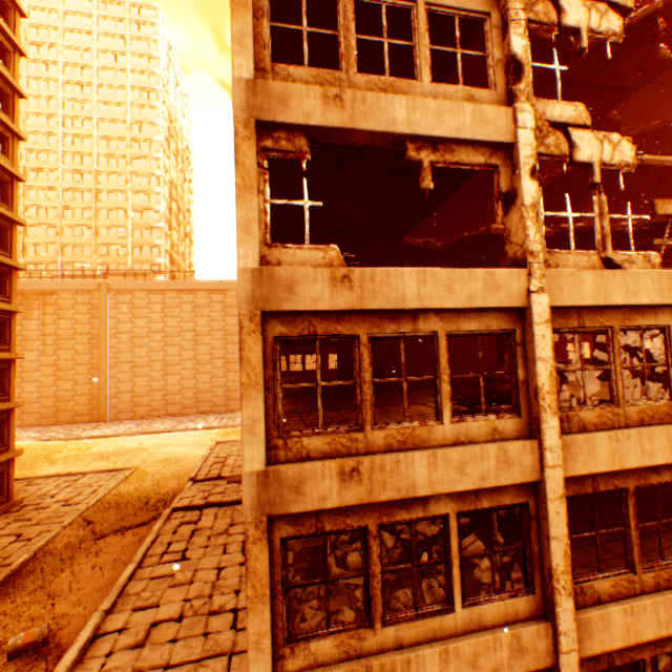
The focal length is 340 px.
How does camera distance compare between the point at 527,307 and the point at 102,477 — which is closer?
the point at 527,307

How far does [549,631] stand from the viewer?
221 inches

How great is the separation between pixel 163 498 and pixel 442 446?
21.6 m

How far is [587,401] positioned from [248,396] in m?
6.51

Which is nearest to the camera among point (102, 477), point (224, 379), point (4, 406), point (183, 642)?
point (183, 642)

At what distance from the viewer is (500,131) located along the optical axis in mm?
6090

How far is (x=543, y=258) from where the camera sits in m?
6.22

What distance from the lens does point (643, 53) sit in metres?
11.7

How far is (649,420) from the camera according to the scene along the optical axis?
644cm

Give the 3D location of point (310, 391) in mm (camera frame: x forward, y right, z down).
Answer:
(16500, -1263, 2707)

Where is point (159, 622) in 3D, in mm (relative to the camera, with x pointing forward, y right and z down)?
(10484, -5521, 8928)

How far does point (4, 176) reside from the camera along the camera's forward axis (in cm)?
2145

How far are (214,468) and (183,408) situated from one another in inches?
963

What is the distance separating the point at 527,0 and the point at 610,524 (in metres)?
12.1

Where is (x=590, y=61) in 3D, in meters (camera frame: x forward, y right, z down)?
(11.93, 9.04, -9.75)

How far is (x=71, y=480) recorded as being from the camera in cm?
2538

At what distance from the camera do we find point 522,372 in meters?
5.98

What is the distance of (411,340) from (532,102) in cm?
1575

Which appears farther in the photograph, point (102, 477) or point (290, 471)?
point (102, 477)

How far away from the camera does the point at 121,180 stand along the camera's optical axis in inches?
2190

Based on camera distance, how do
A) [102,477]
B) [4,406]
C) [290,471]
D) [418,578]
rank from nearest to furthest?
[290,471] < [418,578] < [4,406] < [102,477]

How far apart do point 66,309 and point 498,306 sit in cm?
5464

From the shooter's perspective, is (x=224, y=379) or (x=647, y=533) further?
(x=224, y=379)
